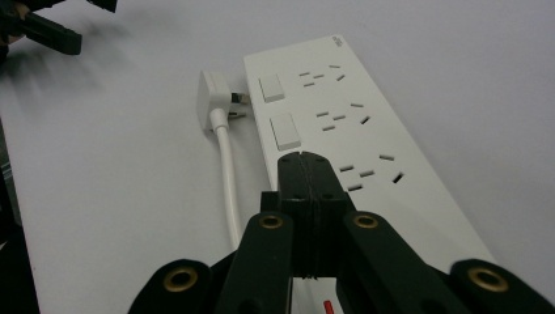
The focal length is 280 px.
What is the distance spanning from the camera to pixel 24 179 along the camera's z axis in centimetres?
21.4

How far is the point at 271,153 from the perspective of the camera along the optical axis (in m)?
0.170

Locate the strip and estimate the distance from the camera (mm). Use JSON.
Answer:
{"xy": [340, 124], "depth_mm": 175}

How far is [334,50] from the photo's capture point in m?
0.223

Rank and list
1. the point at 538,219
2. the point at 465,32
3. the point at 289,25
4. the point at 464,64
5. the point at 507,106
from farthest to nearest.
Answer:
the point at 289,25
the point at 465,32
the point at 464,64
the point at 507,106
the point at 538,219

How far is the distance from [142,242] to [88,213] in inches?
1.95

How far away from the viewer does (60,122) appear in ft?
0.823

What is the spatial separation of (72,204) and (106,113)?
9.3cm

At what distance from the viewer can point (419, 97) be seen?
0.215 m

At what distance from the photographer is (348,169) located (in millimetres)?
155

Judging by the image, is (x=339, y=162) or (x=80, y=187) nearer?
(x=339, y=162)

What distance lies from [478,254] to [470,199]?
0.051m

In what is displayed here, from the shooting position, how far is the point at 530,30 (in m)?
0.248

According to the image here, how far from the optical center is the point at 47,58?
1.068 ft

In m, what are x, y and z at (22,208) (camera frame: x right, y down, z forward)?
(-0.177, 0.036, 0.197)

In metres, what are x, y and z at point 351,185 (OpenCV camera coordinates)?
(0.039, 0.014, 0.149)

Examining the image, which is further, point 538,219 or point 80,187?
point 80,187

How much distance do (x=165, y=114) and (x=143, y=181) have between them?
6.7 cm
